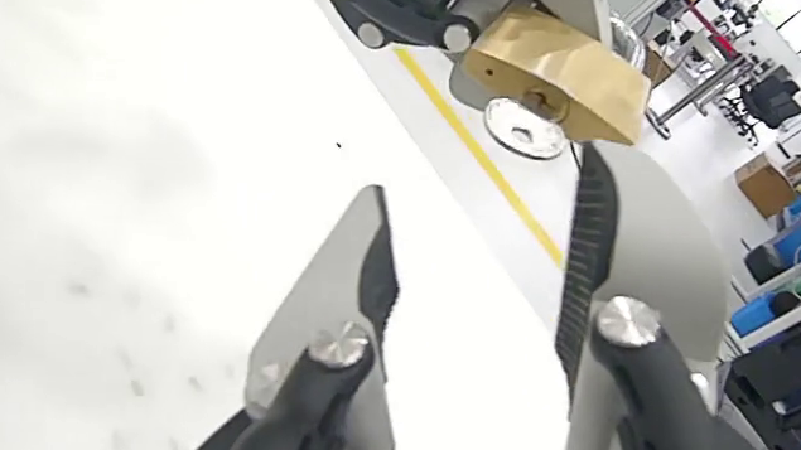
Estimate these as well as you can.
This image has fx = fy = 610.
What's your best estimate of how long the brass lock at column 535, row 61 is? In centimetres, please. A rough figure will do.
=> It's 5 centimetres long.
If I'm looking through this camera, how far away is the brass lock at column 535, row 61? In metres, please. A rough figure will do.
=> I'd estimate 0.15 metres.
